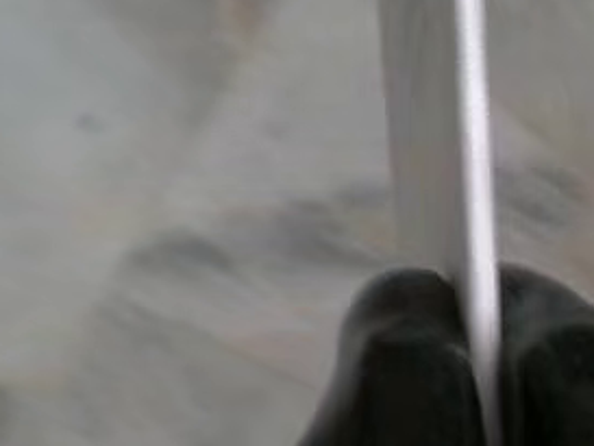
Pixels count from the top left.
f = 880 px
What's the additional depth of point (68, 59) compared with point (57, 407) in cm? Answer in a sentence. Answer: Compared with point (57, 407), point (68, 59) is farther from the lens by 12.6 centimetres.
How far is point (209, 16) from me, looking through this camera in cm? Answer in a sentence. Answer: The camera is separated from point (209, 16) by 83.9 centimetres.
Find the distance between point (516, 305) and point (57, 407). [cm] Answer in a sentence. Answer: The direct distance between point (516, 305) and point (57, 407) works out to 68.6 centimetres.
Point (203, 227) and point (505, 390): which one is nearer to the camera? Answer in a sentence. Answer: Between point (505, 390) and point (203, 227), the nearer to the camera turns out to be point (505, 390).
